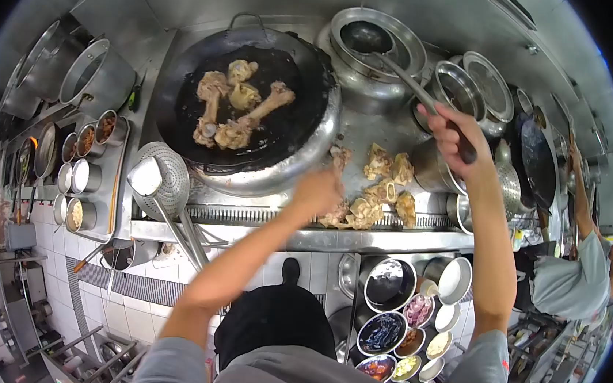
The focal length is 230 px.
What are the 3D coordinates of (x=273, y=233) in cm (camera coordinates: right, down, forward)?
(-5.7, 7.1, 37.6)

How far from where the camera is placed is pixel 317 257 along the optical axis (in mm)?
1407

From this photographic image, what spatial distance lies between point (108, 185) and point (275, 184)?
0.596 meters

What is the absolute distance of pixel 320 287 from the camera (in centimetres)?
133.5

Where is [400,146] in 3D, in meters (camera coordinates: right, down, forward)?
(0.328, -0.162, 0.725)

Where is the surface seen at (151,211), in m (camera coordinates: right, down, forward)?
(-0.498, 0.055, 0.596)

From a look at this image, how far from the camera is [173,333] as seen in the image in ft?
0.707

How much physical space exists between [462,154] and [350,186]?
0.451 m

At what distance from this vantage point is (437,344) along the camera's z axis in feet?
1.849

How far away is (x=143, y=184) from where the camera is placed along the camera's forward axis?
0.576 m

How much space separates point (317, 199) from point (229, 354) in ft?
1.606

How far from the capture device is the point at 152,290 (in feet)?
4.725

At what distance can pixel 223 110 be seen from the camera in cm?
54.6

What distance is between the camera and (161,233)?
57.2 cm

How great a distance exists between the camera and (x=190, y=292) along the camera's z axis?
282 millimetres

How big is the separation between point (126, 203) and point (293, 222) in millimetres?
589

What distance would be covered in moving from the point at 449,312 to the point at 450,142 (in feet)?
2.073
